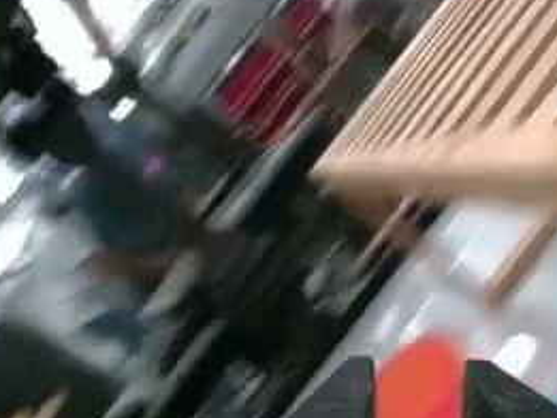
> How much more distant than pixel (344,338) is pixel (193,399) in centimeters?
42.9 centimetres
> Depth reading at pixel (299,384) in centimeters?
84.1 centimetres
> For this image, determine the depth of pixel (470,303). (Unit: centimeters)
56.7 centimetres
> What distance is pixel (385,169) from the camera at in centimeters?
29.9 centimetres
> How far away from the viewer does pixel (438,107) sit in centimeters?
28.9 centimetres
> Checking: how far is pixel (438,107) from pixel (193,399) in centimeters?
104.5 centimetres
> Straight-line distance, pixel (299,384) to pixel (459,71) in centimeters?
61.8 centimetres
